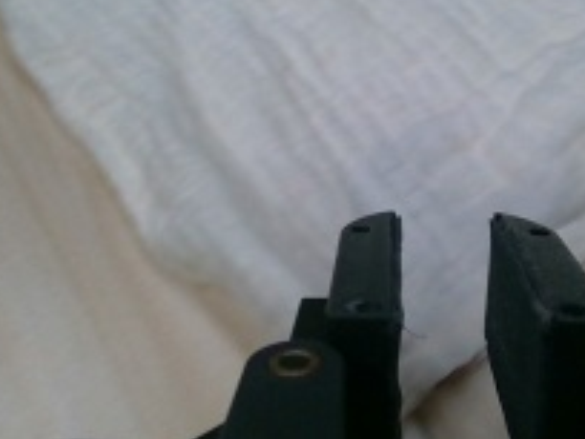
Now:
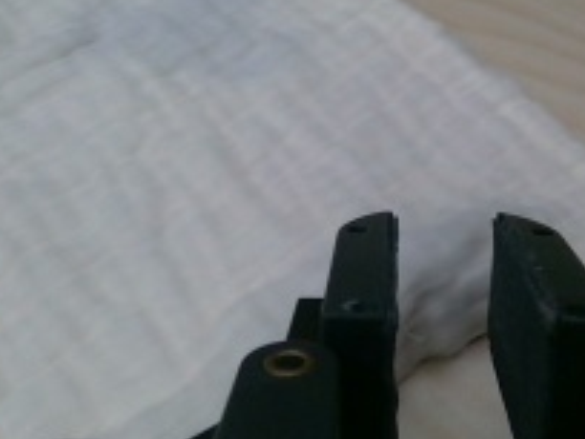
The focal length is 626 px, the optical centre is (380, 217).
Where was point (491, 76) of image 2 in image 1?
out of view
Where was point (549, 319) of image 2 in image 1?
on the gripper
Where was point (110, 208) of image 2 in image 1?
out of view
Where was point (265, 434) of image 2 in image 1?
on the gripper
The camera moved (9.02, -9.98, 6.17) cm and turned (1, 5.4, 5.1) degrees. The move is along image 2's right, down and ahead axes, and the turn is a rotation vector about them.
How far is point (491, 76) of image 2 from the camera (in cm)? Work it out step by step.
In image 1: out of view, so can't triangulate
Depth: about 19.0 cm
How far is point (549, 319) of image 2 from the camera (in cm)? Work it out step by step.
In image 1: it moves with the camera, so can't triangulate
Depth: about 7.2 cm
